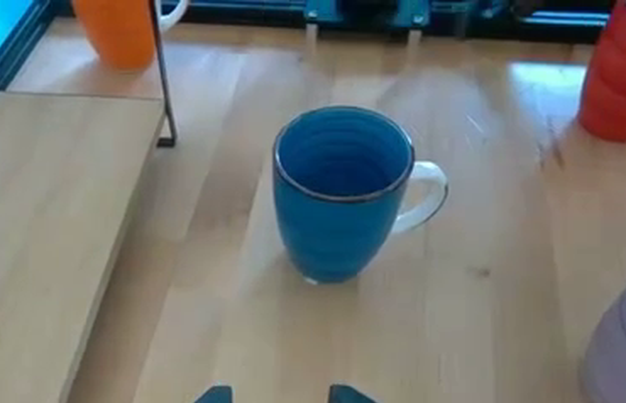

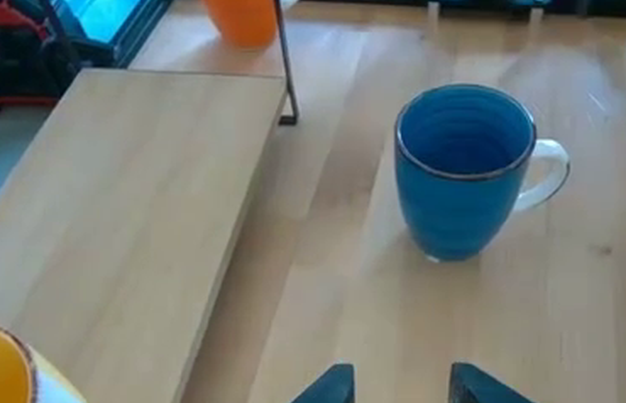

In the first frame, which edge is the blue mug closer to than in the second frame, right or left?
Left

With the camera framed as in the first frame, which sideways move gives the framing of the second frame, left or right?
Left

